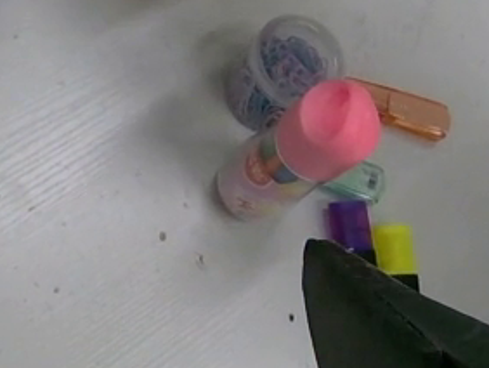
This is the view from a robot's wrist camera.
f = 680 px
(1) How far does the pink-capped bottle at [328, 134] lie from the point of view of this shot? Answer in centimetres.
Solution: 30.5 cm.
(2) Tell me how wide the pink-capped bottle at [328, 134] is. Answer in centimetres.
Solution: 3.5 cm.
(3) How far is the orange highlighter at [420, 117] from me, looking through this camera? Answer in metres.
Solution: 0.464 m.
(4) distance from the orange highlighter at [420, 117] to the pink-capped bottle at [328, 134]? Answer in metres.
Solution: 0.192 m.
